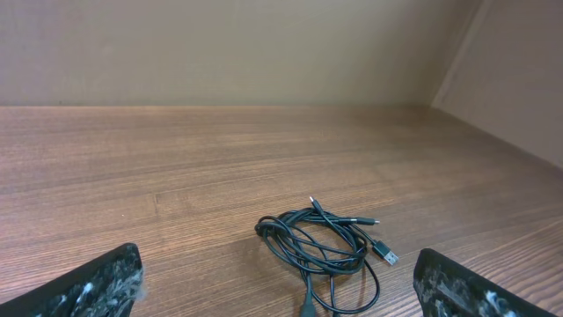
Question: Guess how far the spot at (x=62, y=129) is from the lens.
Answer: Approximately 44.3 centimeters

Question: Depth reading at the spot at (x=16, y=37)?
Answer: Approximately 43.8 centimeters

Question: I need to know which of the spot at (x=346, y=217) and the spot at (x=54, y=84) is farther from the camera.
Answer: The spot at (x=54, y=84)

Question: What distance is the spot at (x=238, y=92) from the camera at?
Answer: Approximately 66.0 centimeters

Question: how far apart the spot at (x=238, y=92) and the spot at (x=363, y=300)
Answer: Approximately 51.0 centimeters

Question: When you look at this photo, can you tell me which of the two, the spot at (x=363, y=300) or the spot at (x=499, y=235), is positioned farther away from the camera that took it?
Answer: The spot at (x=499, y=235)

